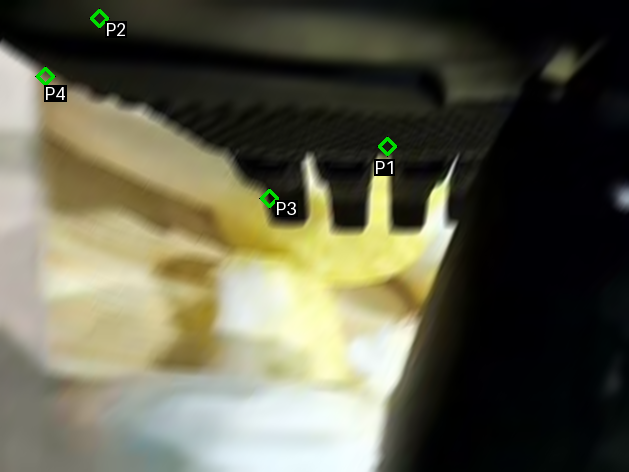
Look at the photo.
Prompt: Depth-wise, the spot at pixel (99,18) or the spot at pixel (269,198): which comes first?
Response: spot at pixel (99,18)

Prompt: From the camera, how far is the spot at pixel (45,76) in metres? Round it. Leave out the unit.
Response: 0.18

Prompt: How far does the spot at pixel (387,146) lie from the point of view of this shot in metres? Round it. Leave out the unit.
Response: 0.08

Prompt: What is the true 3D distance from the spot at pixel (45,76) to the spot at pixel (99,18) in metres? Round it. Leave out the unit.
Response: 0.14

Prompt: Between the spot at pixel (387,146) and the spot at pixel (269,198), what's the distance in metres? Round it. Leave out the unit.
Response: 0.07

